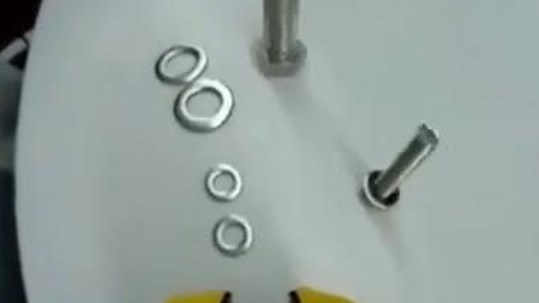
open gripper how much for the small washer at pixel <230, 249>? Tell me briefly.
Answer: Looks like 1.9 cm.
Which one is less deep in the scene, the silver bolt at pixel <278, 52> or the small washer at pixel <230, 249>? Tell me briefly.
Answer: The small washer, I think.
